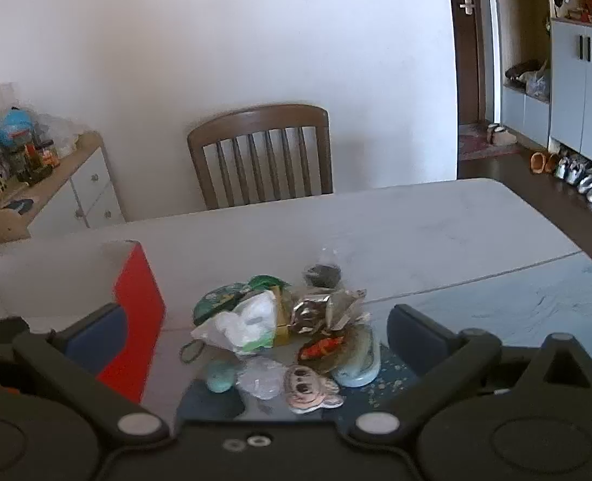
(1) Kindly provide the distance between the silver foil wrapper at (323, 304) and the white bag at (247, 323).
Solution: roughly 10.9 centimeters
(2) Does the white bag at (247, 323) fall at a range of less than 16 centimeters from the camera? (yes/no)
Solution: No
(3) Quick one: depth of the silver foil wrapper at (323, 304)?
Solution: It's about 42.1 centimeters away.
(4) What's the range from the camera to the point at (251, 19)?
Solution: The camera is 110.6 centimeters from the point at (251, 19).
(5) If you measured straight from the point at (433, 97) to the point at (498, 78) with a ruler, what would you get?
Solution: I get 183.2 centimeters.
